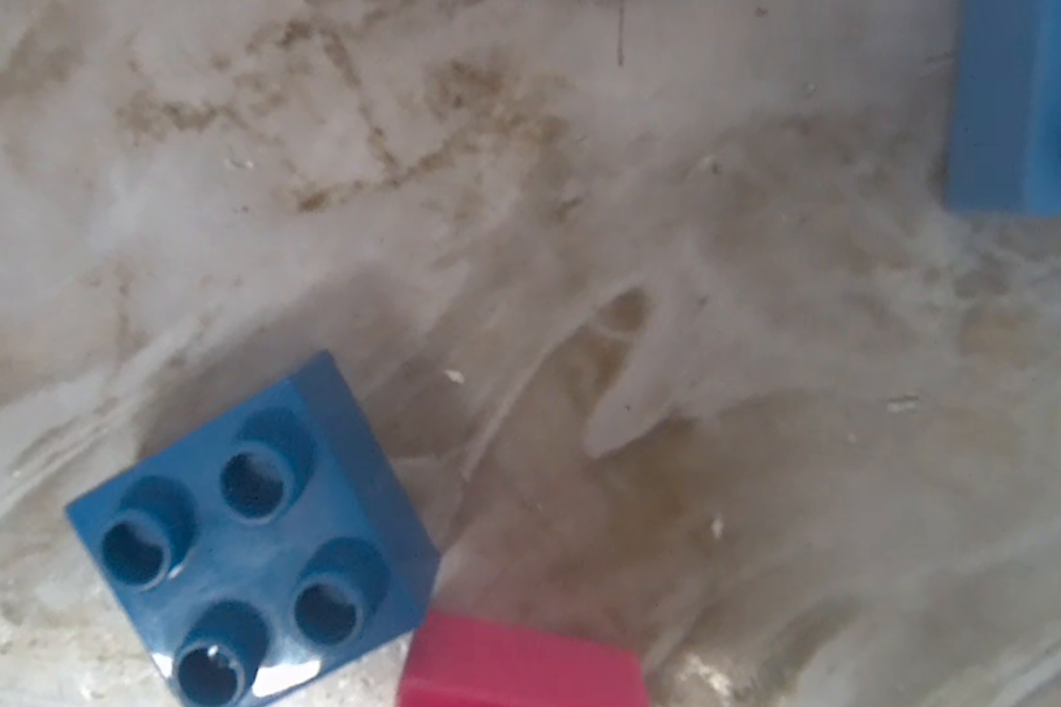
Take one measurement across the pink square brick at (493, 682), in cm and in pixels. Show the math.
True span ≈ 3.1 cm
Edge pixels: (405, 673), (649, 700)
Span in pixels = √((649 - 405)² + (700 - 673)²) = 245 px
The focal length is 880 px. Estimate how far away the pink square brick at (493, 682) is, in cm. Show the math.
Depth = focal length × true span / span in pixels = 880 × 3.1 / 245 = 11.1 cm
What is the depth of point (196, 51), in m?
0.11
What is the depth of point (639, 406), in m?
0.12
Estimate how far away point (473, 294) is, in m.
0.12
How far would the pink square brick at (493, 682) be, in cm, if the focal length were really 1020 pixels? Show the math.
Depth = focal length × true span / span in pixels = 1020 × 3.1 / 245 = 12.9 cm
